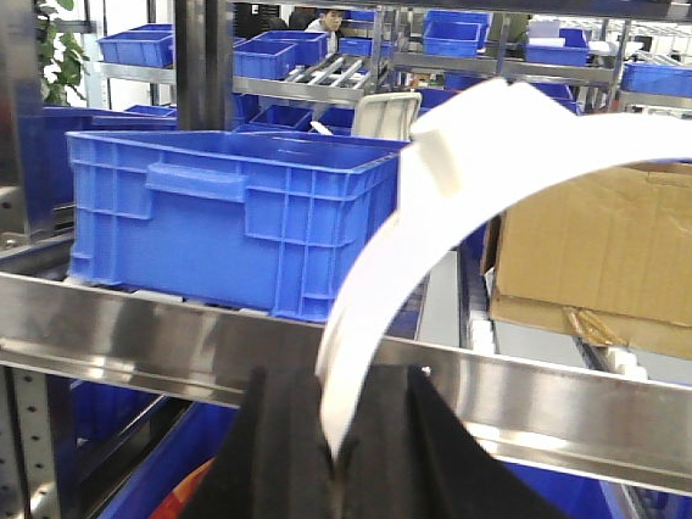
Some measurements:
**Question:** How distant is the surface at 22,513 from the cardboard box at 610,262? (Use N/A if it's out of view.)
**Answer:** 81.0 cm

